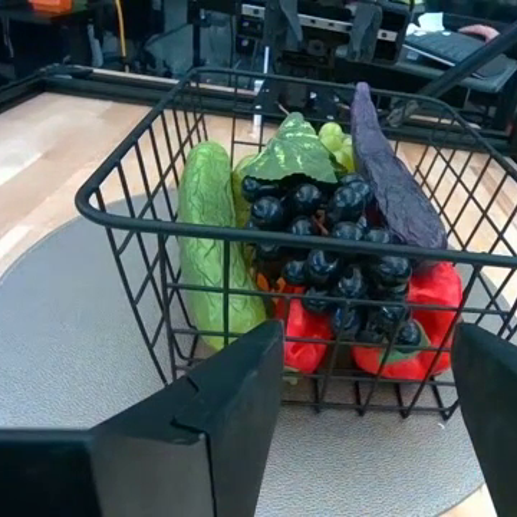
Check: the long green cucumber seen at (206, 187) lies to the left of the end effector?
Yes.
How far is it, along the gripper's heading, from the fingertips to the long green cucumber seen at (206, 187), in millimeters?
191
